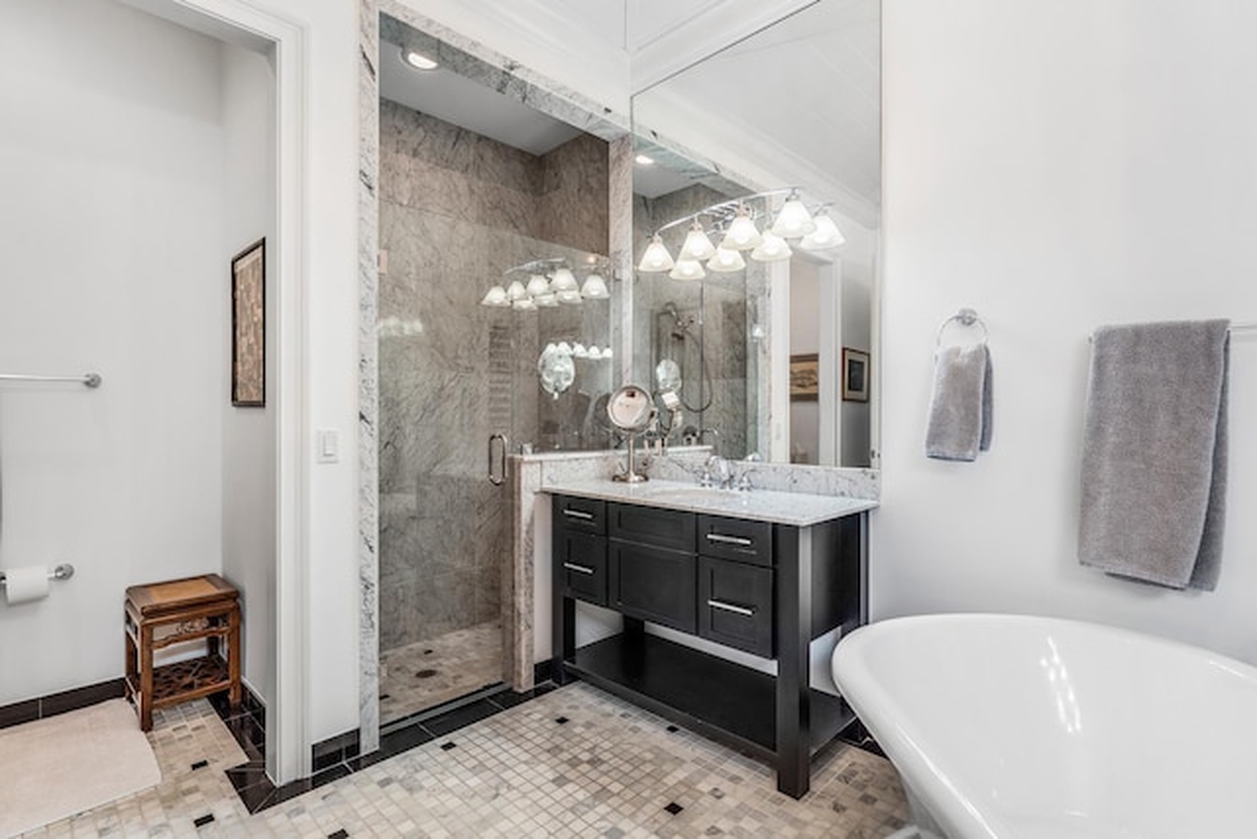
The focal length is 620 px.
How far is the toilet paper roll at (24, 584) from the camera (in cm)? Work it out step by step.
Edge pixels: (0, 582), (48, 573)
True span ≈ 18.5 cm
Span in pixels = √((48 − 0)² + (582 − 573)²) = 49 px
Depth = focal length × true span / span in pixels = 620 × 18.5 / 49 = 234.1 cm
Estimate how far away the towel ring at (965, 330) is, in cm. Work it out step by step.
Edge pixels: (935, 335), (988, 335)
True span ≈ 17.5 cm
Span in pixels = 988 − 935 = 53 px
Depth = focal length × true span / span in pixels = 620 × 17.5 / 53 = 204.7 cm
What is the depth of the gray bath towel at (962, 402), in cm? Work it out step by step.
Edge pixels: (971, 346), (956, 461)
True span ≈ 37.2 cm
Span in pixels = √((971 − 956)² + (461 − 346)²) = 116 px
Depth = focal length × true span / span in pixels = 620 × 37.2 / 116 = 198.8 cm
